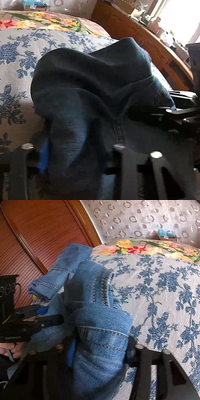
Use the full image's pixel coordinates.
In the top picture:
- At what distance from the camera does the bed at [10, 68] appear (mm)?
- about 154 millimetres
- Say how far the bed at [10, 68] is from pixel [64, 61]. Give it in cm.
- about 10 centimetres
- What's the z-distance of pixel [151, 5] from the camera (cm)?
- about 141 centimetres
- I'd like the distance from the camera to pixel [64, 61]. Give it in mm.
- about 121 millimetres
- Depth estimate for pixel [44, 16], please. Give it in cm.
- about 89 centimetres
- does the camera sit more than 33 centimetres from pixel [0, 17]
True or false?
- true
